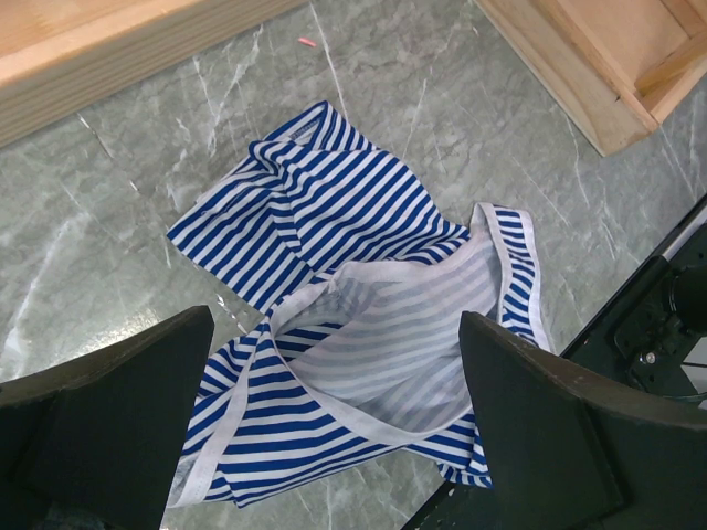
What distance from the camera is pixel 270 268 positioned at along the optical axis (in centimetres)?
30.1

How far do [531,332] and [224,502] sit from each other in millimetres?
253

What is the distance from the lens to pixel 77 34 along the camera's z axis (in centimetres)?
25.3

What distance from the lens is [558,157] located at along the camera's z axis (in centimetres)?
41.2

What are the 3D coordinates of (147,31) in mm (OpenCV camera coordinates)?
(-131, -152, 275)

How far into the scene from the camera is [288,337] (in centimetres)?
25.6

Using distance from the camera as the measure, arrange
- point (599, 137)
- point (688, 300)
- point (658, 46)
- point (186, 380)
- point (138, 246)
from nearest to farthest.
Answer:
point (186, 380)
point (138, 246)
point (688, 300)
point (599, 137)
point (658, 46)

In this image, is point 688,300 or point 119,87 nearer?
point 119,87

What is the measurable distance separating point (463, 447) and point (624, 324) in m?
0.22

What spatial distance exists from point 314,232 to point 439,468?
0.20 m

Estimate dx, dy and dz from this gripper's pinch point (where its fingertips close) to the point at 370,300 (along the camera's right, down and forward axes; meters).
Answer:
(0.016, 0.000, 0.078)

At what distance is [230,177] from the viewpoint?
29.2cm

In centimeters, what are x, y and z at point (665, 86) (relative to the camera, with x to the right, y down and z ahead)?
(30.7, -17.7, 41.8)

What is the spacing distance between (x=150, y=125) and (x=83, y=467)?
28.4 centimetres

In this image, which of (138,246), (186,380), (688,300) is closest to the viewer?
(186,380)

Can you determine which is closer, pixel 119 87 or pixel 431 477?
pixel 119 87

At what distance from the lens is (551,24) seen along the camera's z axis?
0.38m

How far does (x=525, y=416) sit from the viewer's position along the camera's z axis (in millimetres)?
91

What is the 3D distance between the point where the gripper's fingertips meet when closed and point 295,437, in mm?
113

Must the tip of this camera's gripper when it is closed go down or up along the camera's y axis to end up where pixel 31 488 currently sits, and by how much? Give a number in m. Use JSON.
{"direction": "down", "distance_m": 0.017}

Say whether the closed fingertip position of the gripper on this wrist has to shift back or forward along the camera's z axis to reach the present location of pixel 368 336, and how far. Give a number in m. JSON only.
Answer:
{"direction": "forward", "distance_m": 0.081}

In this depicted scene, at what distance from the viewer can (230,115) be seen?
1.070 ft

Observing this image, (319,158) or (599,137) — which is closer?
(319,158)

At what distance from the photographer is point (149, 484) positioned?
0.344 feet

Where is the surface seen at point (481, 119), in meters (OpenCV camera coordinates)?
(0.118, -0.135, 0.393)

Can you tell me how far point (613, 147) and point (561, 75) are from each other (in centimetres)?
8.6

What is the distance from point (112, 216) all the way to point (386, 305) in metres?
0.20
